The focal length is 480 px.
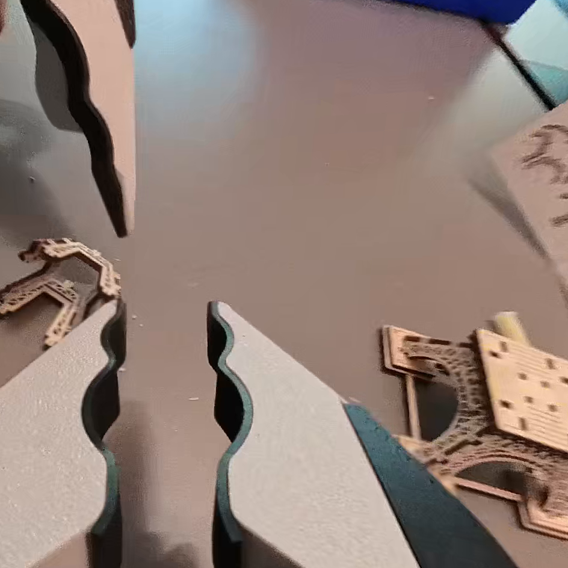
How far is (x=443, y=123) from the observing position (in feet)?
1.42

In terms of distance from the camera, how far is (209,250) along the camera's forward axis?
242mm

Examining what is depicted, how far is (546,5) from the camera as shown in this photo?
0.74 m

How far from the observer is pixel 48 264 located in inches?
7.06

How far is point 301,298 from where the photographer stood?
249mm

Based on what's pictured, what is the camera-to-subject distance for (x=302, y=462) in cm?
8.0

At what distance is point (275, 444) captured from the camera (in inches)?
3.26
